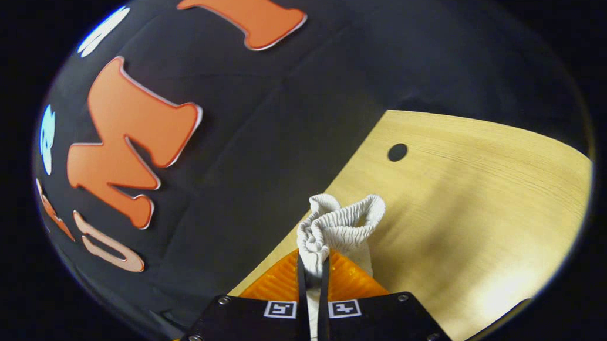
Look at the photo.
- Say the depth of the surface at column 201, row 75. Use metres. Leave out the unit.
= 0.287
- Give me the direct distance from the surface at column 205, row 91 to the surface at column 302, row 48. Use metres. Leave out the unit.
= 0.247
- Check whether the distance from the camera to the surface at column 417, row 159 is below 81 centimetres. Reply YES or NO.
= YES.
